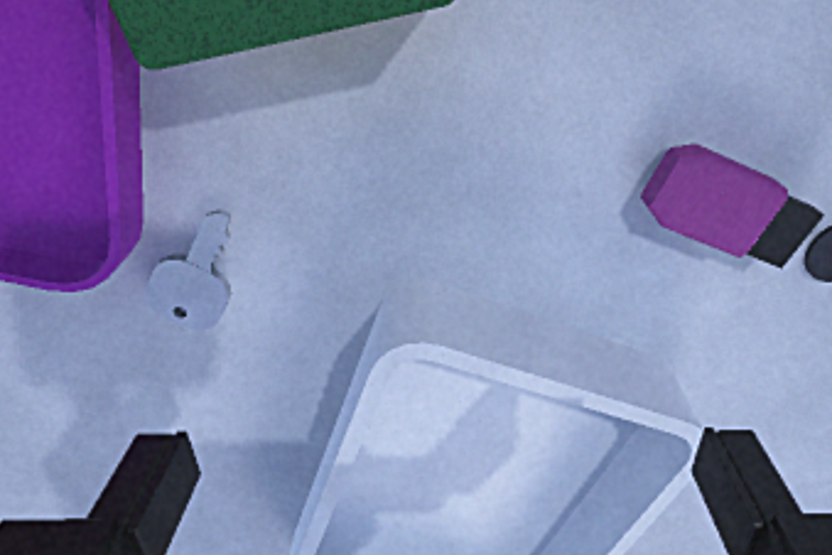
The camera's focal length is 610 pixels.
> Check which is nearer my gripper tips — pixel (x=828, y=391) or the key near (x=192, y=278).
The key near (x=192, y=278).
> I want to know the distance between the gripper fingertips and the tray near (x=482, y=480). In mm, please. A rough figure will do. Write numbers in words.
One hundred seventeen millimetres.
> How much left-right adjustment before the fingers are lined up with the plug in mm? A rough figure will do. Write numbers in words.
Right: seventy-three millimetres.
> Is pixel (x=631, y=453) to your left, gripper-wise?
No.
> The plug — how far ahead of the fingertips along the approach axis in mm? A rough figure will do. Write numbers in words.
Sixty-four millimetres.
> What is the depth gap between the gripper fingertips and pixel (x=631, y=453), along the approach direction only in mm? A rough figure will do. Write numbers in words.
Sixty-nine millimetres.
